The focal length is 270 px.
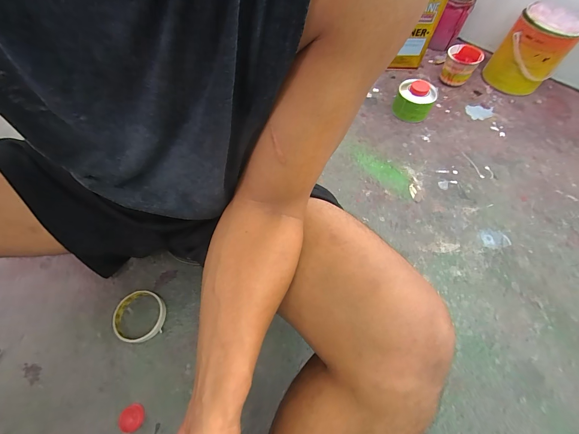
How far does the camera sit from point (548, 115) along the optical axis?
760 mm

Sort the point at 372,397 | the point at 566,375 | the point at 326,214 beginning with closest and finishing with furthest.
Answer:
the point at 372,397, the point at 326,214, the point at 566,375

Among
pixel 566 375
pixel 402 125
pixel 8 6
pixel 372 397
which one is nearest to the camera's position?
pixel 8 6

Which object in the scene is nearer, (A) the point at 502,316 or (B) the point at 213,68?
(B) the point at 213,68

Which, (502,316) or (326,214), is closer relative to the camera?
(326,214)

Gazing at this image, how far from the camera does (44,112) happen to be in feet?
0.79

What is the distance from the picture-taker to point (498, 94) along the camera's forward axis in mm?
794

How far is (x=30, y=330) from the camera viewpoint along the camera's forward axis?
1.512 ft

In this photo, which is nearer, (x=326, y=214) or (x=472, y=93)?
(x=326, y=214)

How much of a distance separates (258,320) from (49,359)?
428 millimetres

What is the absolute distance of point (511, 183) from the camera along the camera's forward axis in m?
0.63

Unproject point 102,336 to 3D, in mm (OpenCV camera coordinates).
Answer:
(-319, 203, 457)

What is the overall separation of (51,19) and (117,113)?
7.5 cm

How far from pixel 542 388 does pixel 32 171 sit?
82.2 cm

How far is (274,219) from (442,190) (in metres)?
0.50

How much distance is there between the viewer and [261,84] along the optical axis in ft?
0.65

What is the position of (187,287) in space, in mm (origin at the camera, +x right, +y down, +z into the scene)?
(-189, 132, 499)

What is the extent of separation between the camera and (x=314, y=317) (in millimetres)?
267

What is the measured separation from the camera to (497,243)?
55.0 cm

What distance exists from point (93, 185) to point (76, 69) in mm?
161

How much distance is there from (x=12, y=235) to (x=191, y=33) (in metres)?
0.38

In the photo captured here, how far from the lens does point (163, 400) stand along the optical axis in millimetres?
415

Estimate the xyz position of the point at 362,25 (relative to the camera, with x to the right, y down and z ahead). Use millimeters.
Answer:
(45, -118, 166)
